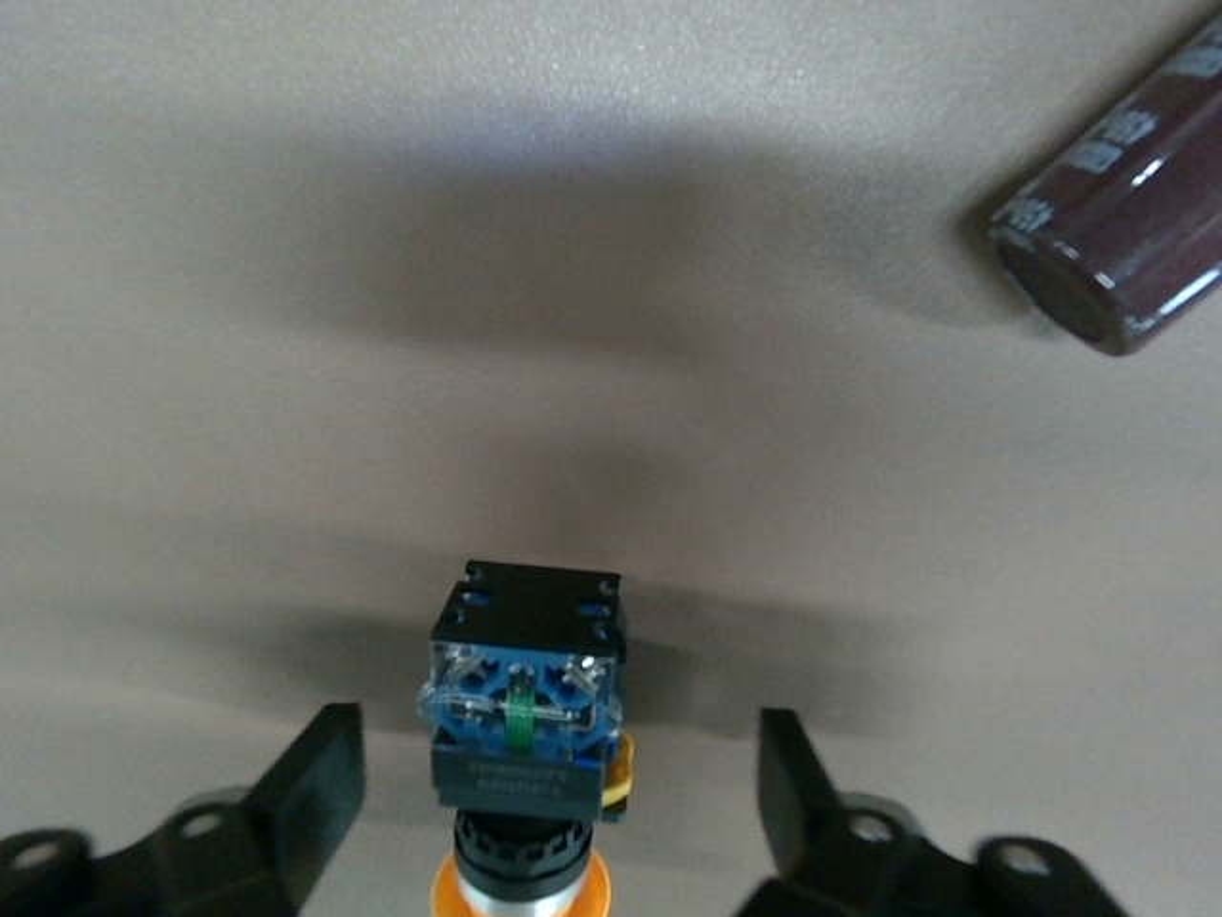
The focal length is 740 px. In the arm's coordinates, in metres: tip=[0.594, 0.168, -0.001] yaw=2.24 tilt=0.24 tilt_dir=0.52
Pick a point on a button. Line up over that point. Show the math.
Button: pixel (524, 717)
Spot straight below the gripper: (567, 730)
Gap right in the picture ≈ -0.005 m
Gap up in the picture ≈ 0.022 m
Picture right, in the arm's axes = (cos(yaw), sin(yaw)) = (cos(2.24), sin(2.24)) = (-0.620, 0.784)
Picture up, in the arm's axes = (-sin(yaw), cos(yaw)) = (-0.784, -0.620)
Move = gap right × picture right + gap up × picture up = -0.005 × (-0.620, 0.784) + 0.022 × (-0.784, -0.620) = (-0.014, -0.018) m
Target = tip + move = (0.594, 0.168) + (-0.014, -0.018) = (0.580, 0.150) m
Distance to move = √((-0.014)² + (-0.018)²) = 0.023 m
Lined up before moving (within 0.02 m)? 0.023 ≥ 0.02, so no
